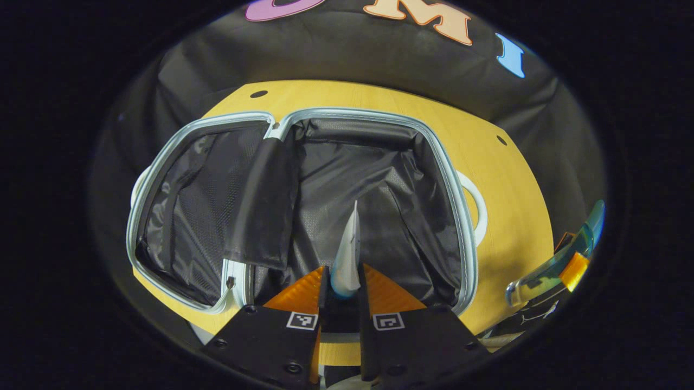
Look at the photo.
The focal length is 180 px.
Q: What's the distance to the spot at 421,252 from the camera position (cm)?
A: Maybe 19.6 centimeters.
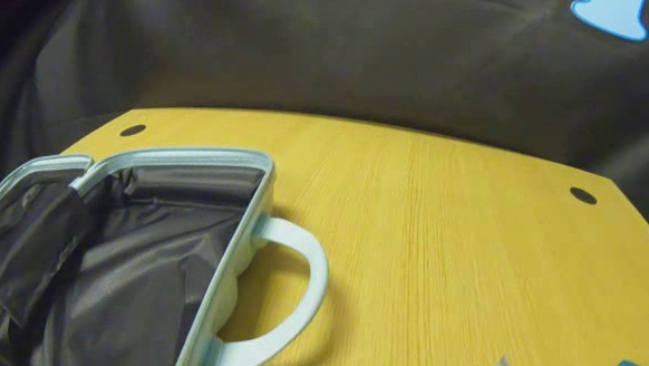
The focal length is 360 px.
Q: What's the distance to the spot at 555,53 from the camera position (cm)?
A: Maybe 50.1 centimeters.
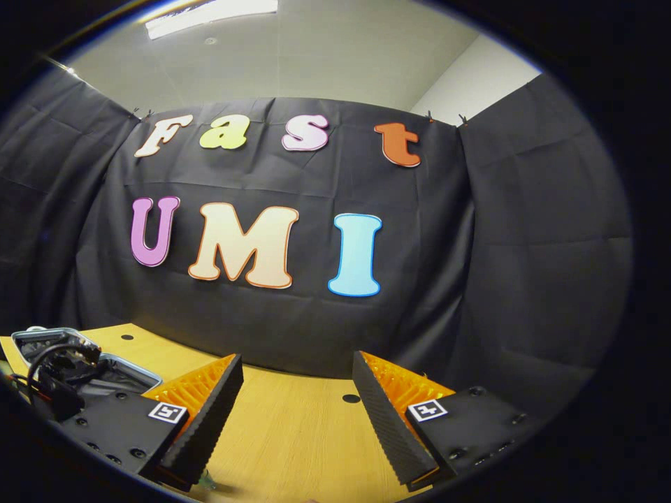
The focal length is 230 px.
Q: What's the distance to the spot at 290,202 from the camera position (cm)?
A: Maybe 77.2 centimeters.
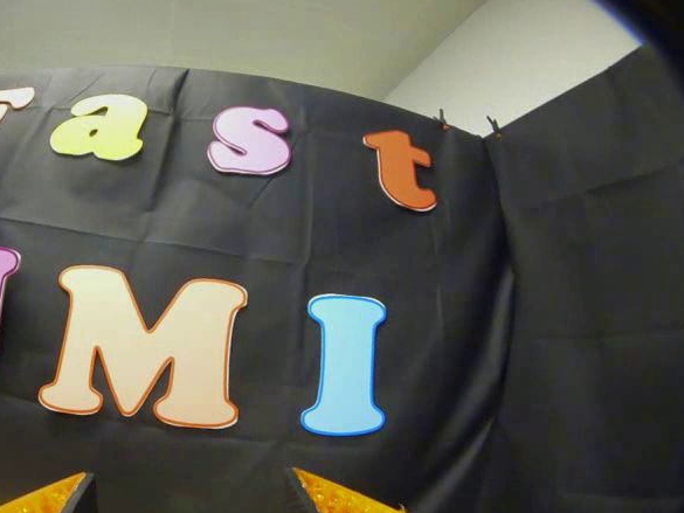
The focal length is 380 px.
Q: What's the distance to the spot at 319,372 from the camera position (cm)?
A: Maybe 69.7 centimeters.
